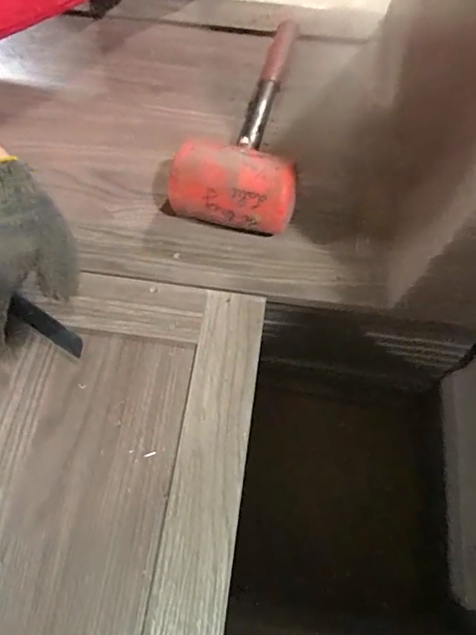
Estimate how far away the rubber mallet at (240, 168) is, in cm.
45.1
